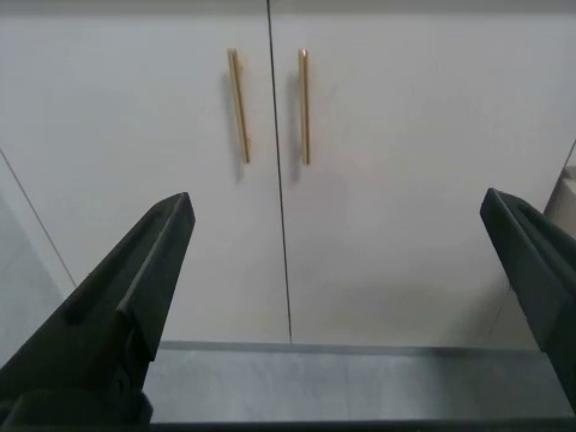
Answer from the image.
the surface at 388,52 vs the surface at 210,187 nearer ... The surface at 388,52
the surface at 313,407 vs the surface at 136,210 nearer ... The surface at 136,210
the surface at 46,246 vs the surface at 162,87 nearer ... The surface at 162,87
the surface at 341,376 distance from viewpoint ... 88.0 cm
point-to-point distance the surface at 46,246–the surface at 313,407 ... 60.5 cm
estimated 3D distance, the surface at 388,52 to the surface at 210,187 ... 30.9 cm
